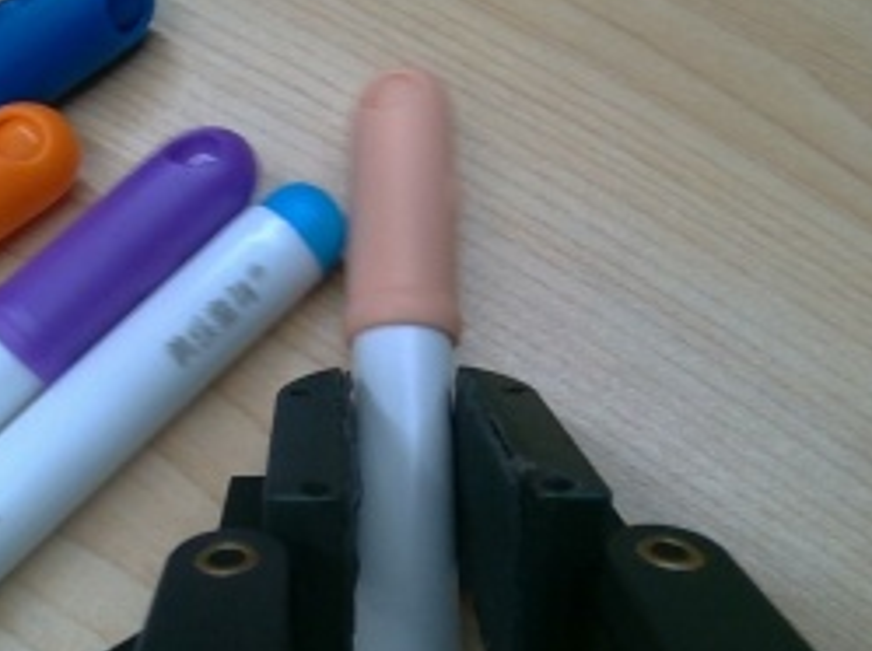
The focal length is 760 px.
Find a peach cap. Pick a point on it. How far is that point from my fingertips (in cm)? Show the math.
Where the fingertips would meet: pixel (394, 436), depth: about 11.2 cm
Peach cap: pixel (404, 222), depth: about 9.9 cm
Ahead = object depth - fingertip depth = 9.9 - 11.2 = -1.3 cm
Right of the fingertips: about 0.0 cm
Down from the fingertips: about -2.9 cm
Distance = sqrt(ahead^2 + right^2 + down^2) = sqrt((-1.3)^2 + 0.0^2 + (-2.9)^2) = 3.2 cm
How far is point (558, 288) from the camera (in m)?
0.123
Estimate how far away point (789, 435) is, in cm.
11.4
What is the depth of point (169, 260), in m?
0.113
